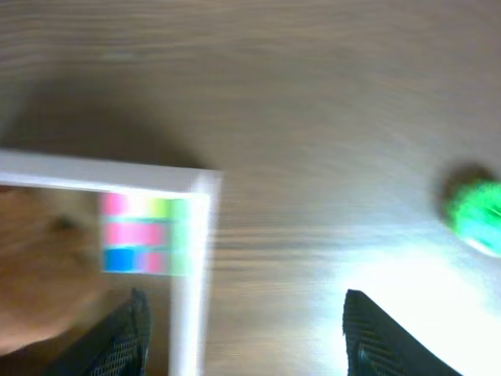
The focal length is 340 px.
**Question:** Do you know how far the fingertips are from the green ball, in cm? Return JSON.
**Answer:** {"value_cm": 24.1}

